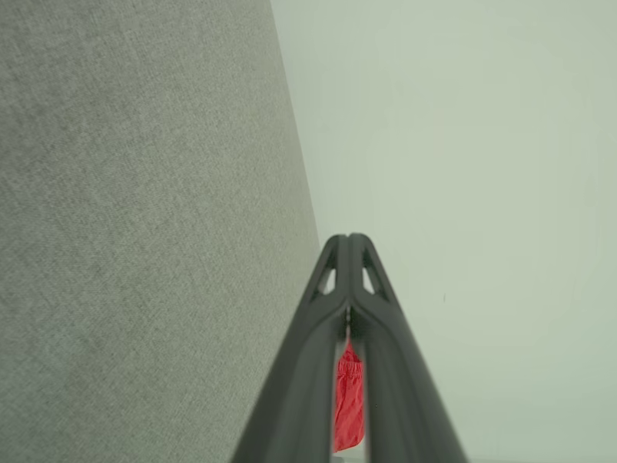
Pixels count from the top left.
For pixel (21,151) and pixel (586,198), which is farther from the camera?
pixel (586,198)

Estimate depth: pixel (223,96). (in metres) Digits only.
0.259

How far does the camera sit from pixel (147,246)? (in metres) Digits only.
0.194

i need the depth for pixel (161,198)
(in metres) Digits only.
0.202

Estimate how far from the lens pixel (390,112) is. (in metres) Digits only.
0.548

